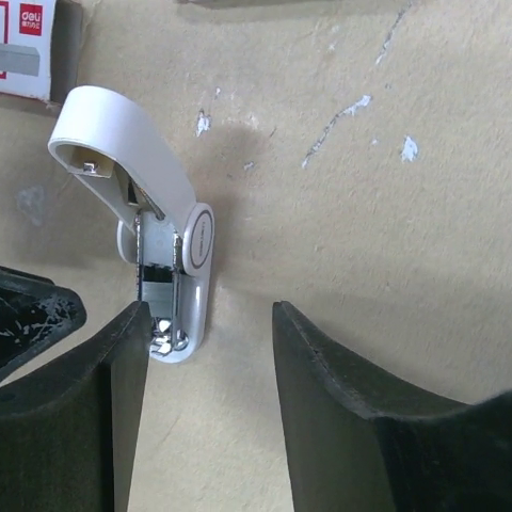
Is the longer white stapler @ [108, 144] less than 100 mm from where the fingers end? yes
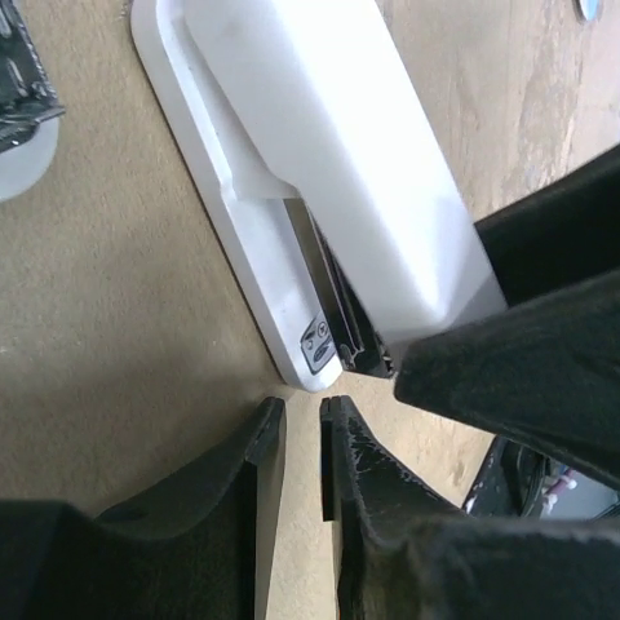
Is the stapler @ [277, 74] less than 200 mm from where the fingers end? yes
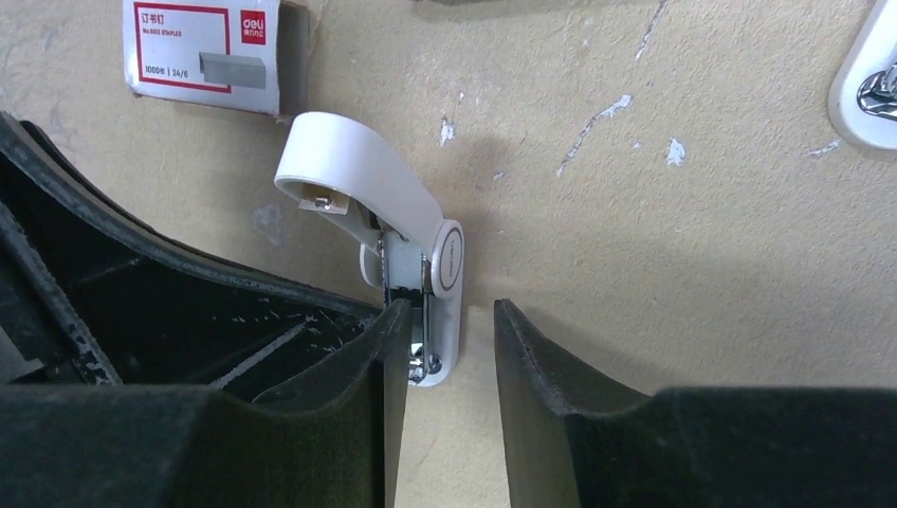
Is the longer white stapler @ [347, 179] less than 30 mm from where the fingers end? no
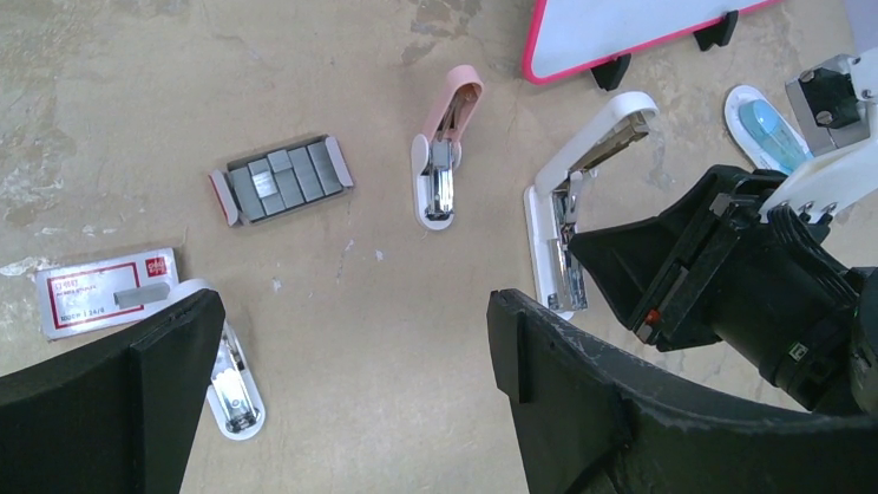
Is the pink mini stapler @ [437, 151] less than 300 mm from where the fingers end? yes
